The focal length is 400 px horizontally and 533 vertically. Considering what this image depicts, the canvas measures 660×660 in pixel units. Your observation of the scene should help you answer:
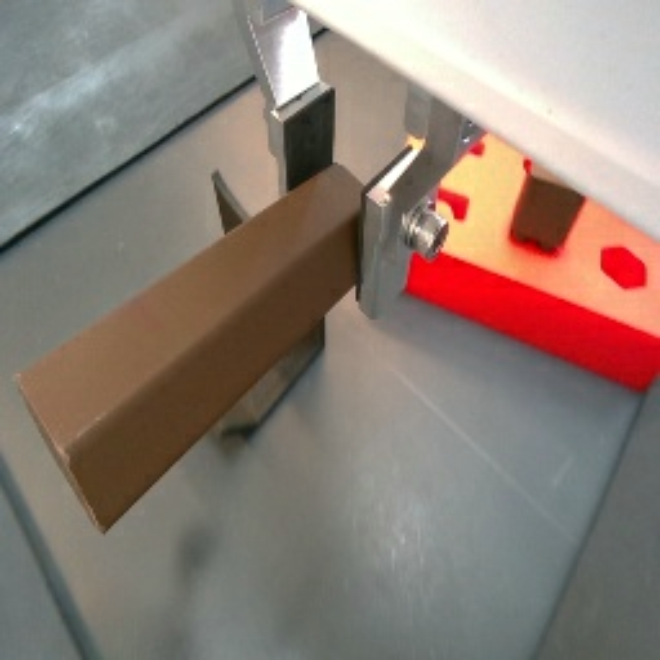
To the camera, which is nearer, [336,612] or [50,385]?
[50,385]

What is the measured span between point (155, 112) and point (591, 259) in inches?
17.78

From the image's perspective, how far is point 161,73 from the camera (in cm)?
46.2

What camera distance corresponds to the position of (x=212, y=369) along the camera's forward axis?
0.322 feet

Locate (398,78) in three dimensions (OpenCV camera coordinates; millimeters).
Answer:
(99, -246, 521)

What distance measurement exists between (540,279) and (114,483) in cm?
30.6

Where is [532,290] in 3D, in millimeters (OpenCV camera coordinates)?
(158, -23, 302)

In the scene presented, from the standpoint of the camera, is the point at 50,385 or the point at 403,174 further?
the point at 403,174

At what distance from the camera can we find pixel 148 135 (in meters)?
0.454

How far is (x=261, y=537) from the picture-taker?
271mm

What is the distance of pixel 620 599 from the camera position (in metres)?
0.225

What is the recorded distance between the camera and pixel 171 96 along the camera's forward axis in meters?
0.467

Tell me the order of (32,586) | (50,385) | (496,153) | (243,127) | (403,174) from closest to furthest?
(50,385)
(403,174)
(32,586)
(496,153)
(243,127)

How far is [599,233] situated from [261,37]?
31.8cm

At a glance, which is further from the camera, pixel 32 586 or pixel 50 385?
pixel 32 586

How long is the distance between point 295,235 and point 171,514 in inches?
8.85

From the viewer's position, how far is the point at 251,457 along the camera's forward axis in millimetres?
297

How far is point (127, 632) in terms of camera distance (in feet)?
0.813

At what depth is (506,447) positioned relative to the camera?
297 millimetres

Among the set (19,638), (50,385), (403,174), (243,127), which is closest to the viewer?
(50,385)

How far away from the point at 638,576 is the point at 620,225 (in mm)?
207

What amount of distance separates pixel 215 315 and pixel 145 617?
225mm

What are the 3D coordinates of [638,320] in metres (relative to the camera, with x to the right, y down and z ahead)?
(0.226, -0.005, 0.285)
